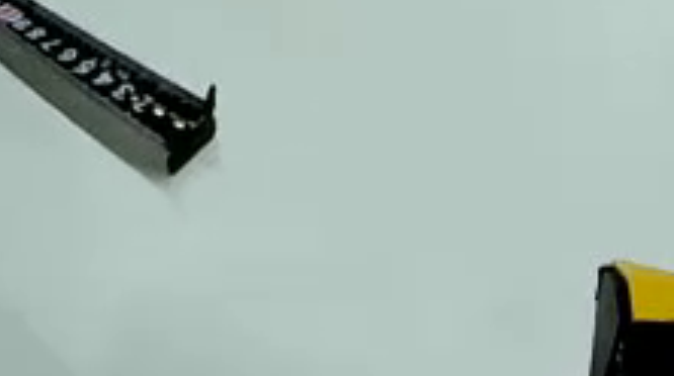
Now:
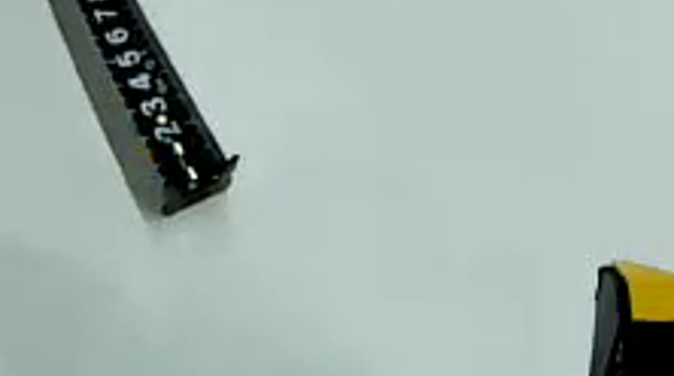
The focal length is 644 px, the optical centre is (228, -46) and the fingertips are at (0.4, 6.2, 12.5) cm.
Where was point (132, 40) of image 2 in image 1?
[82, 54]
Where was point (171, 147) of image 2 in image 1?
[152, 113]
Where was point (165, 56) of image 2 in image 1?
[117, 52]
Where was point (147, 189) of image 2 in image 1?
[144, 152]
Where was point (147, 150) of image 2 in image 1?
[134, 121]
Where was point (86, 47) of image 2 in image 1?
[41, 71]
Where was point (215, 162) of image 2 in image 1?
[196, 109]
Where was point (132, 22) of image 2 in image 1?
[76, 41]
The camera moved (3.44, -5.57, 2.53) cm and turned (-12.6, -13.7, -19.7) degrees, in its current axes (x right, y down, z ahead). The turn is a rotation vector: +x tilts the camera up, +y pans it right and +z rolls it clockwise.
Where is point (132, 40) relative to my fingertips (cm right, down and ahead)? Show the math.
Match in image 1: (82, 54)
Lens distortion: small
Corrected for the turn = (82, 54) rotated by (12.6, 13.7, 19.7) degrees = (236, -115)
Disparity in y = -115 - 40 = -155 px
Pixels from centre = -115 - (-46) = -69 px
Depth = (focal length · move down - pixels from centre · move ahead) / disparity = (644 · (-5.57) - (-69) · 2.53) / (-155) = (-3587.08 - (-174.57)) / (-155) = -3412.51 / (-155) = 22.0 cm
Right of the camera = (x - centre x) · depth / focal length = (132 - 228) · 22.0 / 644 = -3.3 cm
Down from the camera = (y - centre y) · depth / focal length = (40 - (-46)) · 22.0 / 644 = 2.9 cm
Offset = (right, down, depth) - fingertips = (-3.3, 2.9, 22.0) - (0.4, 6.2, 12.5) = (-3.7, -3.3, 9.5) cm
Between the fingers? no
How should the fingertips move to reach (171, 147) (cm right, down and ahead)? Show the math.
Match in image 1: (152, 113)
Lens distortion: small
Corrected for the turn = (152, 113) rotated by (12.6, 13.7, 19.7) degrees = (280, -38)
Disparity in y = -38 - 147 = -185 px
Pixels from centre = -38 - (-46) = 8 px
Depth = (focal length · move down - pixels from centre · move ahead) / disparity = (644 · (-5.57) - 8 · 2.53) / (-185) = (-3587.08 - 20.24) / (-185) = -3607.32 / (-185) = 19.5 cm
Right of the camera ≈ -1.8 cm
Down from the camera ≈ 6.1 cm
Offset = (right, down, depth) - fingertips = (-1.8, 6.1, 19.5) - (0.4, 6.2, 12.5) = (-2.2, -0.1, 7.0) cm
Between the fingers? no
